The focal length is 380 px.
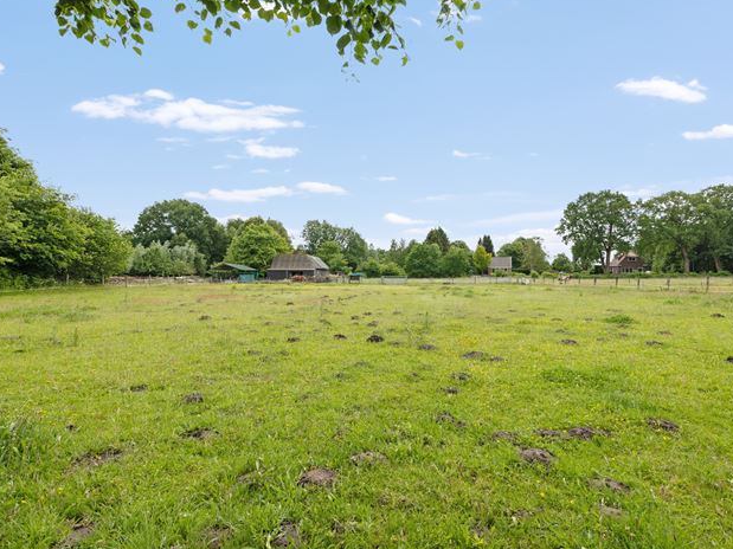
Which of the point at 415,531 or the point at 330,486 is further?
the point at 330,486

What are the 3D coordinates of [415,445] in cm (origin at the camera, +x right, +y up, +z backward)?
(59, -203, -446)

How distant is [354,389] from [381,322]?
25.3 feet

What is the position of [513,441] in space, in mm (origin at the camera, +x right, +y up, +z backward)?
(1786, -2030, -4489)

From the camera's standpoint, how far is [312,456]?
4.27 metres

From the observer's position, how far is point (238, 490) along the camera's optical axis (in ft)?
11.9

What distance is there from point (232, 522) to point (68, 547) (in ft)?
3.87

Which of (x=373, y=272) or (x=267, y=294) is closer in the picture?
(x=267, y=294)

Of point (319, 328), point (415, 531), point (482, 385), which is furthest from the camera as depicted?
point (319, 328)

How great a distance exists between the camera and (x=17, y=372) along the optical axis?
7.86 m

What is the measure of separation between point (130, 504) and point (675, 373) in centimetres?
888

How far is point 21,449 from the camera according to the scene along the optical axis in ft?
14.8

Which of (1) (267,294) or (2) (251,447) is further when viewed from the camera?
(1) (267,294)

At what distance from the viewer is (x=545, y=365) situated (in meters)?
7.79

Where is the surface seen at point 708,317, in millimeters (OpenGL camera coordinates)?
(13235, -1684, -13904)

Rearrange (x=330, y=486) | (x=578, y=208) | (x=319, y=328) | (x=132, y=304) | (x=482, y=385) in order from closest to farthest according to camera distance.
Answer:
(x=330, y=486)
(x=482, y=385)
(x=319, y=328)
(x=132, y=304)
(x=578, y=208)

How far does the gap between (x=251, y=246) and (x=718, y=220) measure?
8024cm

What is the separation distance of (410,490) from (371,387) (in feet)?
10.1

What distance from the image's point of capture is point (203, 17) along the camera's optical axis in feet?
14.9

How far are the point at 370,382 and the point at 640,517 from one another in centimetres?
447

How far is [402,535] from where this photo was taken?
3026 millimetres

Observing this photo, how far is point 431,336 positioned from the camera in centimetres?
1131

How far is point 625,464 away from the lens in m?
3.93
